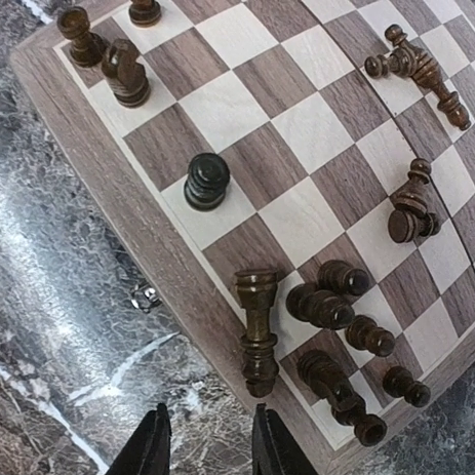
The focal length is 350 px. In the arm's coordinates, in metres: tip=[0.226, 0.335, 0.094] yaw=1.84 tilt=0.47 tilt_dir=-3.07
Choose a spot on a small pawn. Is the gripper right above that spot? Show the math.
Small pawn: pixel (398, 384)
Where the gripper would land: (196, 350)
Gap right in the picture ≈ 0.095 m
Gap up in the picture ≈ -0.016 m
Picture right, in the arm's axes = (cos(yaw), sin(yaw)) = (cos(1.84), sin(1.84)) = (-0.266, 0.964)
Picture up, in the arm's axes = (-sin(yaw), cos(yaw)) = (-0.964, -0.266)
Move = gap right · picture right + gap up · picture up = 0.095 · (-0.266, 0.964) + (-0.016) · (-0.964, -0.266) = (-0.010, 0.096) m
New position = tip + move = (0.226, 0.335) + (-0.010, 0.096) = (0.216, 0.431) m
Distance to move = √((-0.010)² + 0.096²) = 0.097 m
Lined up (within 0.02 m)? 0.097 ≥ 0.02, so no
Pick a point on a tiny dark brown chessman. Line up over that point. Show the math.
Tiny dark brown chessman: pixel (254, 284)
Where the gripper would land: (196, 350)
Gap right in the picture ≈ 0.021 m
Gap up in the picture ≈ 0.037 m
Picture right, in the arm's axes = (cos(yaw), sin(yaw)) = (cos(1.84), sin(1.84)) = (-0.266, 0.964)
Picture up, in the arm's axes = (-sin(yaw), cos(yaw)) = (-0.964, -0.266)
Move = gap right · picture right + gap up · picture up = 0.021 · (-0.266, 0.964) + 0.037 · (-0.964, -0.266) = (-0.041, 0.010) m
New position = tip + move = (0.226, 0.335) + (-0.041, 0.010) = (0.185, 0.345) m
Distance to move = √((-0.041)² + 0.010²) = 0.042 m
Lined up already (within 0.02 m)? 0.042 ≥ 0.02, so no
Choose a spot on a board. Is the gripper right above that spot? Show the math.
Board: pixel (262, 84)
Where the gripper would land: (196, 350)
Gap right in the picture ≈ 0.030 m
Gap up in the picture ≈ 0.128 m
Picture right, in the arm's axes = (cos(yaw), sin(yaw)) = (cos(1.84), sin(1.84)) = (-0.266, 0.964)
Picture up, in the arm's axes = (-sin(yaw), cos(yaw)) = (-0.964, -0.266)
Move = gap right · picture right + gap up · picture up = 0.030 · (-0.266, 0.964) + 0.128 · (-0.964, -0.266) = (-0.131, -0.005) m
New position = tip + move = (0.226, 0.335) + (-0.131, -0.005) = (0.095, 0.330) m
Distance to move = √((-0.131)² + (-0.005)²) = 0.131 m
Lined up (within 0.02 m)? 0.131 ≥ 0.02, so no
